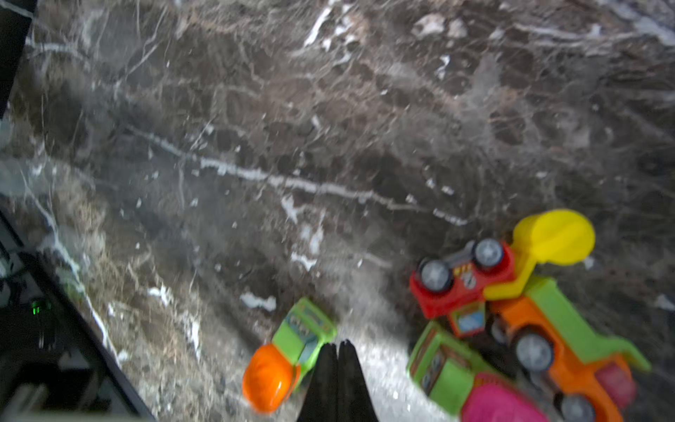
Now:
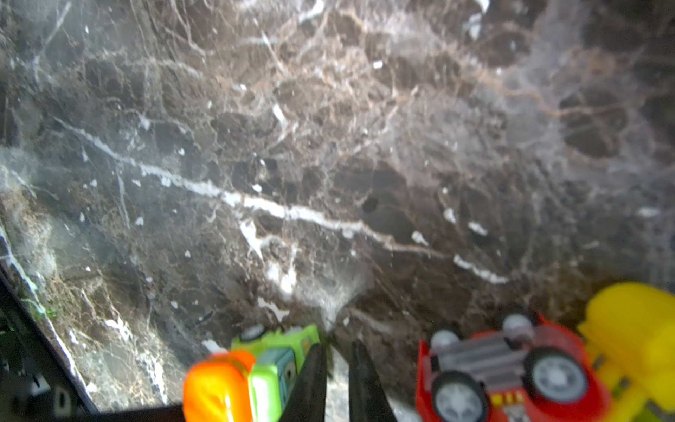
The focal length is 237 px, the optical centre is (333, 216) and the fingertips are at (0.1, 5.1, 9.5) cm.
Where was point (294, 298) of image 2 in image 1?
[320, 250]
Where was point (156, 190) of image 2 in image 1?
[212, 178]
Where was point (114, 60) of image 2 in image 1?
[188, 85]
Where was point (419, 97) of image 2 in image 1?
[409, 112]
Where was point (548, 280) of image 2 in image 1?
[491, 220]
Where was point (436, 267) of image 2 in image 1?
[422, 218]
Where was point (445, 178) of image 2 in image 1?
[426, 160]
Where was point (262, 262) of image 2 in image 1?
[296, 226]
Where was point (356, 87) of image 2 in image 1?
[369, 106]
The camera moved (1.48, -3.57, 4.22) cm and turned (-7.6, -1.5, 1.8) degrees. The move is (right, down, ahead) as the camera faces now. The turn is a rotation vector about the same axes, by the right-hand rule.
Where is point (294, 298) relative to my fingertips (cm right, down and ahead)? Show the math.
Same point in image 1: (320, 250)
Lens distortion: small
With the camera's turn undone = (320, 250) rotated by (7.6, 1.5, -1.8) degrees = (327, 219)
Shift in y = 219 - 298 = -79 px
Pixels from centre = 219 - 216 = 3 px
Depth = (focal length * move down - pixels from centre * move ahead) / shift = (237 * (-3.57) - 3 * 4.22) / (-79) = (-846.09 - 12.66) / (-79) = -858.75 / (-79) = 10.9 cm
Right of the camera ~ -1.8 cm
Down from the camera ~ 3.5 cm
Offset = (right, down, depth) - fingertips = (-1.8, 3.5, 10.9) - (0.1, 5.1, 9.5) = (-1.9, -1.6, 1.4) cm
Between the fingers? no
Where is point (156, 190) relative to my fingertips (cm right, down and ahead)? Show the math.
Same point in image 1: (212, 178)
Lens distortion: small
With the camera's turn undone = (212, 178) rotated by (7.6, 1.5, -1.8) degrees = (215, 149)
Shift in x = 215 - 156 = 59 px
Pixels from centre = 215 - 333 = -118 px
Depth = (focal length * move right - pixels from centre * move ahead) / shift = (237 * 1.48 - (-118) * 4.22) / 59 = (350.76 - (-497.96)) / 59 = 848.72 / 59 = 14.4 cm
Right of the camera = (x - centre x) * depth / focal length = (156 - 333) * 14.4 / 237 = -10.8 cm
Down from the camera = (y - centre y) * depth / focal length = (190 - 216) * 14.4 / 237 = -1.6 cm
Offset = (right, down, depth) - fingertips = (-10.8, -1.6, 14.4) - (0.1, 5.1, 9.5) = (-10.9, -6.7, 4.9) cm
Between the fingers? no
